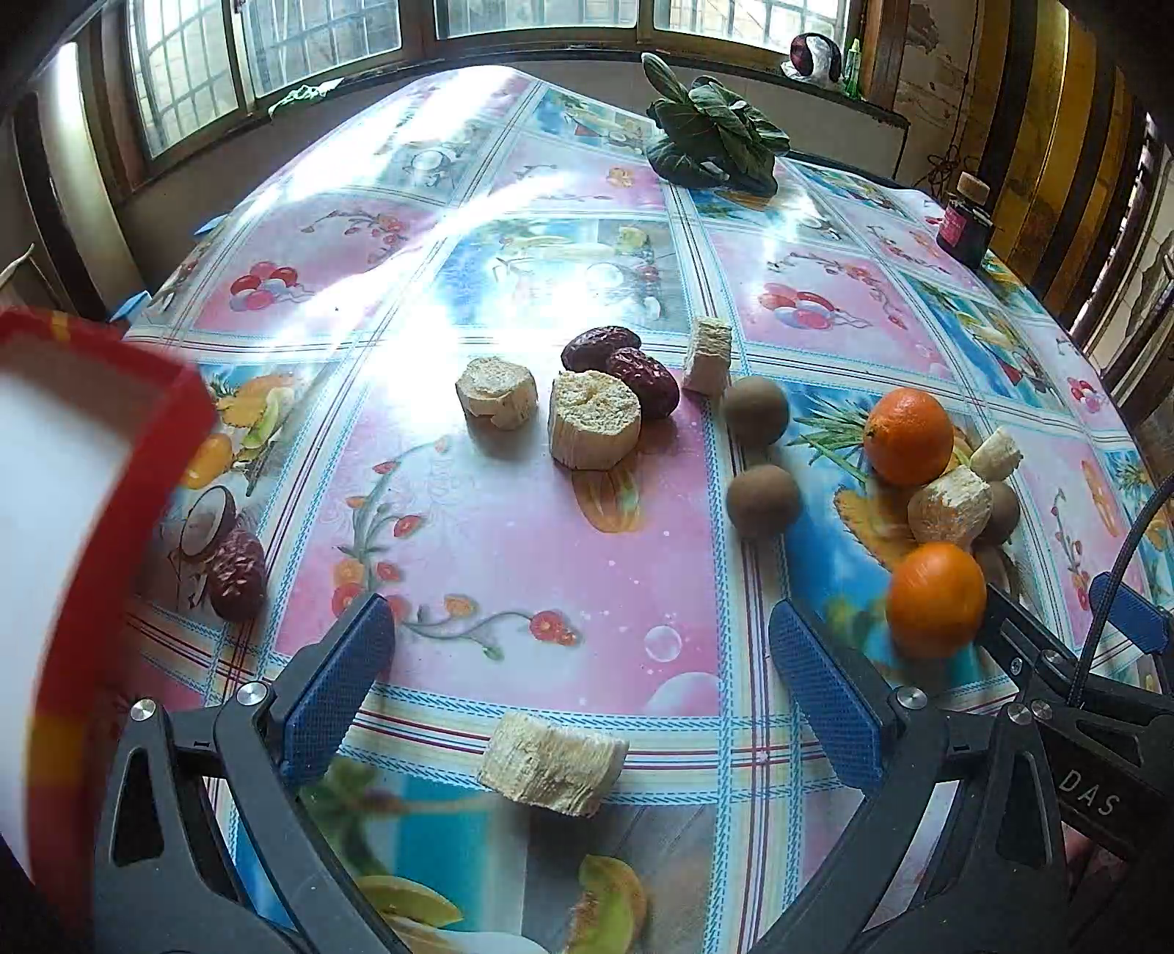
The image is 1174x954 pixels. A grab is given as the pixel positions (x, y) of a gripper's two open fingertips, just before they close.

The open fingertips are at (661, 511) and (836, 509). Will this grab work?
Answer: Yes

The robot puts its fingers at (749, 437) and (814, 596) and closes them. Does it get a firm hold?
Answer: No

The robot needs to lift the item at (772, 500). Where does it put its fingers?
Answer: [[744, 461], [768, 572]]

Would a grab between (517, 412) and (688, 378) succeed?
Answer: No

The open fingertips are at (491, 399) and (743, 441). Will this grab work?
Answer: No

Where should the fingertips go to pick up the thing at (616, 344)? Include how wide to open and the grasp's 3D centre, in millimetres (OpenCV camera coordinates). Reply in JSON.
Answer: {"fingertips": [[570, 324], [655, 503]], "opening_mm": 88, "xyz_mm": [8, -28, 152]}

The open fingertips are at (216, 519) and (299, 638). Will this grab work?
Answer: Yes

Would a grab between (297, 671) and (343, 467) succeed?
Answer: No

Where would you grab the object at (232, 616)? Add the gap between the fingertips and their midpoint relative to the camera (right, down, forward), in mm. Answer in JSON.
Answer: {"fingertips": [[206, 576], [297, 581]], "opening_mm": 42, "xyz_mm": [-105, 31, 112]}

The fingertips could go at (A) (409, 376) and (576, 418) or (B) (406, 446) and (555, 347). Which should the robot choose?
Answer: B

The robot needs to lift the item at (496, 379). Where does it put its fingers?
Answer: [[469, 443], [525, 363]]

